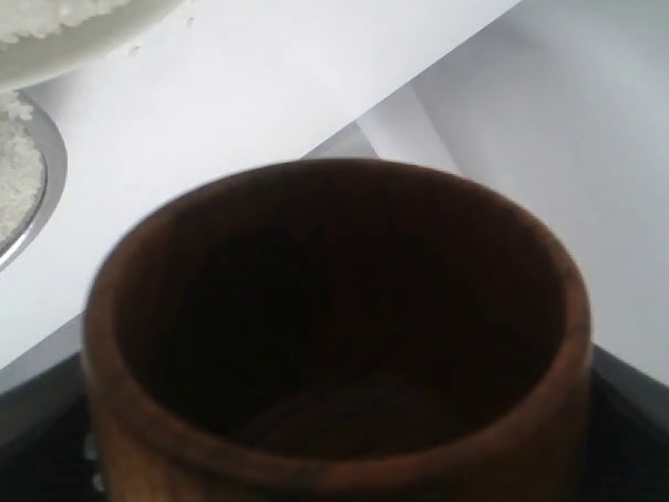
Can you tell if the spot at pixel <76, 21> is closer to the camera than the spot at pixel <667, 223>? Reply YES or NO. YES.
Is the spot at pixel <526, 298> at a shallower depth than the spot at pixel <0, 294>? Reply YES or NO. YES.
What's the range from the camera to the spot at pixel <185, 129>? Use m. Just the number. 0.326
